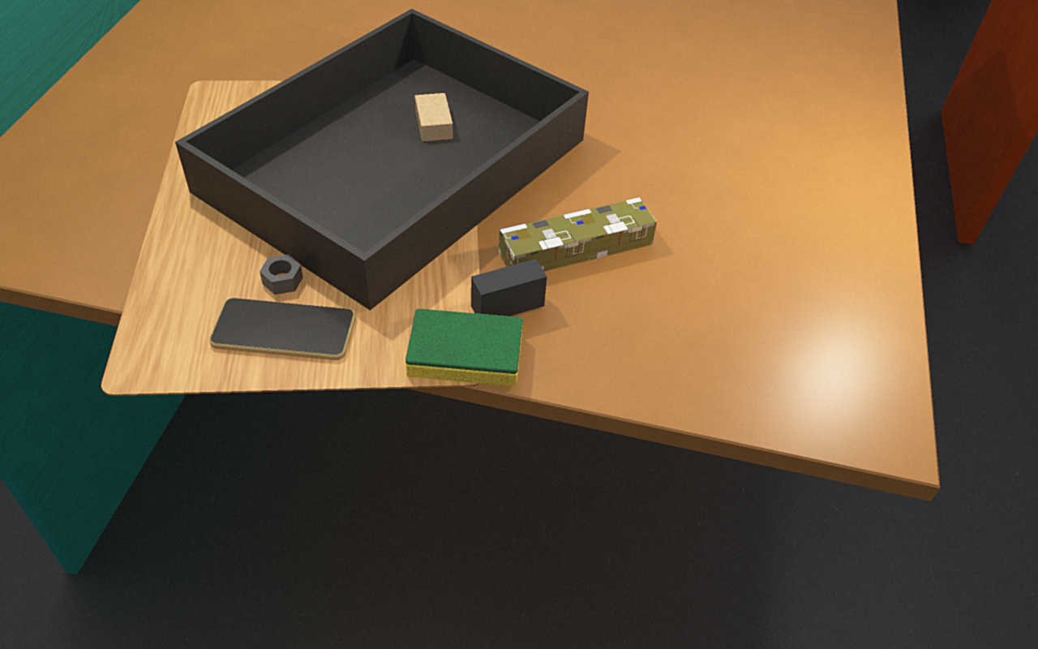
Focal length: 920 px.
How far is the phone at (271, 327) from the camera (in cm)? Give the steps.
True size ~ 14.2 cm
Opposite edges: (216, 322), (350, 335)
Size in the image = sqrt((350 - 216)**2 + (335 - 322)**2) = 135 px
Distance = focal length * true size / size in the image = 920 * 14.2 / 135 = 96.8 cm
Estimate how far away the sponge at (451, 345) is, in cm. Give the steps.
True size ~ 11.2 cm
Opposite edges: (408, 342), (519, 351)
Size in the image = sqrt((519 - 408)**2 + (351 - 342)**2) = 111 px
Distance = focal length * true size / size in the image = 920 * 11.2 / 111 = 92.8 cm
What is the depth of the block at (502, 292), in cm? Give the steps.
True size ~ 8.2 cm
Opposite edges: (471, 301), (546, 281)
Size in the image = sqrt((546 - 471)**2 + (301 - 281)**2) = 78 px
Distance = focal length * true size / size in the image = 920 * 8.2 / 78 = 96.7 cm
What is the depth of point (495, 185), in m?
1.08
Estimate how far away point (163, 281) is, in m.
1.01
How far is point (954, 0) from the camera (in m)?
3.00
